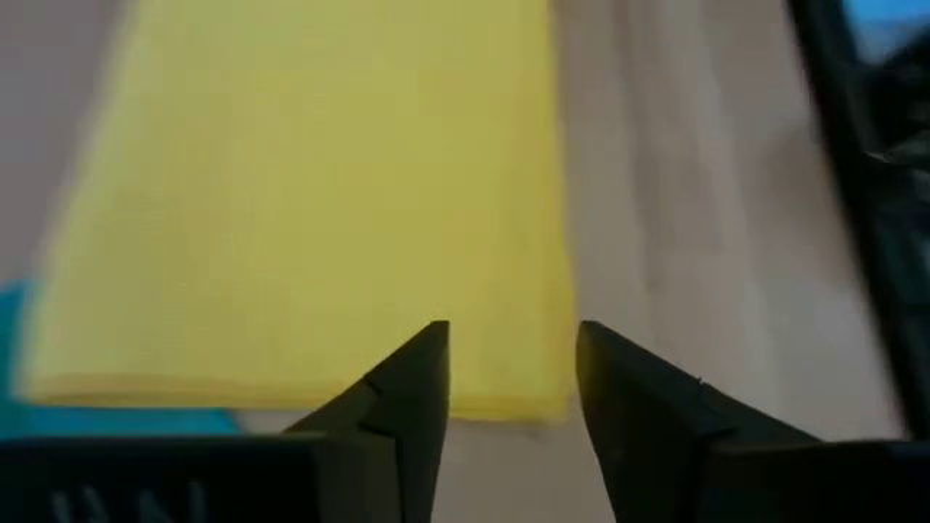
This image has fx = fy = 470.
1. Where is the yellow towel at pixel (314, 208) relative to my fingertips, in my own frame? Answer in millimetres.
Left: 72 mm, up: 13 mm, forward: 87 mm.
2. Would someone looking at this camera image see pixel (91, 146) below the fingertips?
No.
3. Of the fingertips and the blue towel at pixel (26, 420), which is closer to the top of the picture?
The fingertips.
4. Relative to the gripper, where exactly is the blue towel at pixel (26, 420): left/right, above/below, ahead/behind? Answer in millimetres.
Left: 157 mm, down: 46 mm, forward: 31 mm.
